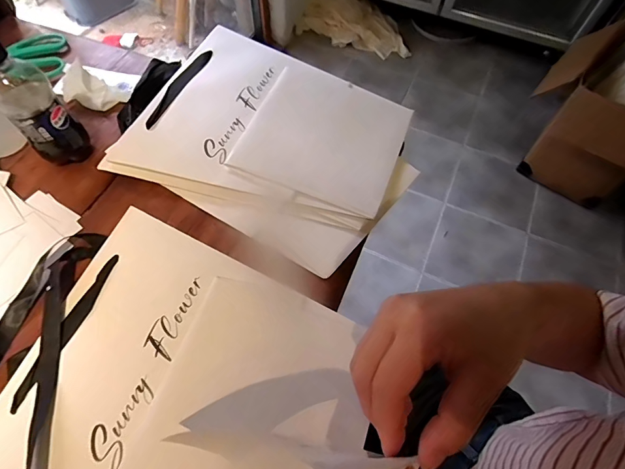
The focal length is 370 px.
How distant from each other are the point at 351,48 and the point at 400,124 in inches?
58.41

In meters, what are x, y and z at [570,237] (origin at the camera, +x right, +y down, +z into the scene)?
(0.970, 0.011, 1.388)

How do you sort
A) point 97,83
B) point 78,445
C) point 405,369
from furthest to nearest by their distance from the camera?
point 97,83, point 78,445, point 405,369

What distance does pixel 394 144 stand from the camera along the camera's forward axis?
511 mm

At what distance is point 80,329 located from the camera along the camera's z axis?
1.250 feet

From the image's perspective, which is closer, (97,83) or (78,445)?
(78,445)

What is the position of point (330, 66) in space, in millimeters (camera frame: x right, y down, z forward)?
(90, -827, 1824)

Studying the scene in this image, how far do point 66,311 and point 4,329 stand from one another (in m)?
0.063

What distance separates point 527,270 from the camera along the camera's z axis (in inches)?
51.21

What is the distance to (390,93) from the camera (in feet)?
5.901

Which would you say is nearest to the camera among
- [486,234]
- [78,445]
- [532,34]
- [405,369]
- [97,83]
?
[405,369]

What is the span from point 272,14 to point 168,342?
1680mm

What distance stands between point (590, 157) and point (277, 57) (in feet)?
3.923

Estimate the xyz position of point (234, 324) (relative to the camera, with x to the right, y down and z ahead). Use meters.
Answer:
(-0.083, 0.096, 0.395)

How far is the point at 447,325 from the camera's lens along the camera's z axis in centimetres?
19.6

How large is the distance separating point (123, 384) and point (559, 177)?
1559 mm

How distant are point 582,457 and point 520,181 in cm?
144.2

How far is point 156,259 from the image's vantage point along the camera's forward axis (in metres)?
0.420

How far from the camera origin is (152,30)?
6.833 feet

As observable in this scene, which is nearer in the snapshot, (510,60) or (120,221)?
(120,221)

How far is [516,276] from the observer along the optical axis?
129.3cm

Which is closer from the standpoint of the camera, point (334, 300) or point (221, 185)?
point (334, 300)

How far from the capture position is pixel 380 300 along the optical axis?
1.198m
